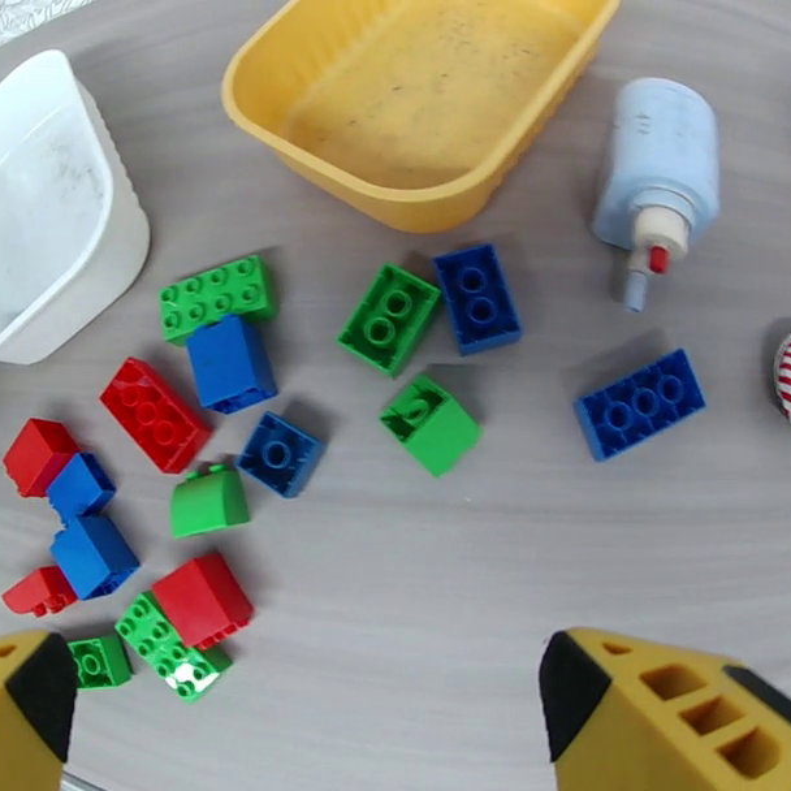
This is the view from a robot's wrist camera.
Query: Quick question: up or down in the image to get the gripper closer to the yellow tray @ (x=413, y=106)?
Result: up
Query: what side of the gripper is the yellow tray @ (x=413, y=106) on, horizontally speaking, in this image?
Result: right
Query: Taking the yellow tray @ (x=413, y=106) as the reference point, is the long blue brick @ (x=640, y=403) to the right or to the left in the picture?
Result: right
Query: The small white bottle is the goal; which way does the yellow tray @ (x=413, y=106) move relative to the camera: farther or closer?
Result: closer
Query: In terms of the image's left and right, which way does the yellow tray @ (x=413, y=106) go to reach the small white bottle?
Result: right
Query: Vertically in the image, from the long blue brick @ (x=640, y=403) to the yellow tray @ (x=413, y=106): up or down?
Result: up
